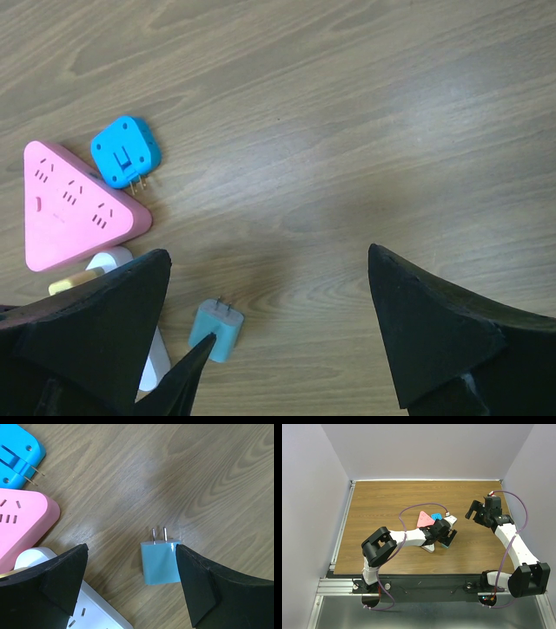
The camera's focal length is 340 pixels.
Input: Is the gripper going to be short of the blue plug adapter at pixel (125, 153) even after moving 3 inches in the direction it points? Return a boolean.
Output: true
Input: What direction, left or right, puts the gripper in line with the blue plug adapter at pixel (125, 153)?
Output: Left, judging by the image.
